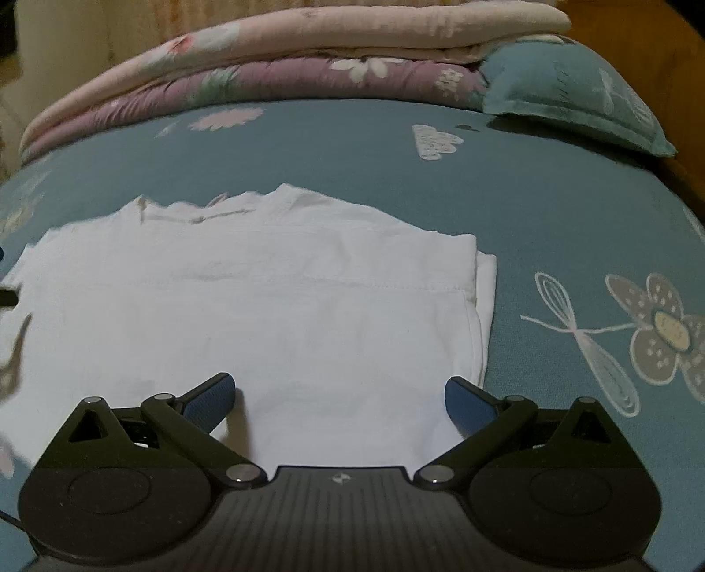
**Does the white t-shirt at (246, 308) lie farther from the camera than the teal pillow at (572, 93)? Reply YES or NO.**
NO

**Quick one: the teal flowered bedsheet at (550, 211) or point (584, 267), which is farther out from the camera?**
the teal flowered bedsheet at (550, 211)

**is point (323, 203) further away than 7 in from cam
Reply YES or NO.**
YES

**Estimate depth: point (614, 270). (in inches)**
about 8.5 in

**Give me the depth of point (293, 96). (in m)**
about 0.610 m

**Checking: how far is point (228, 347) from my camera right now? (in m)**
about 0.176 m

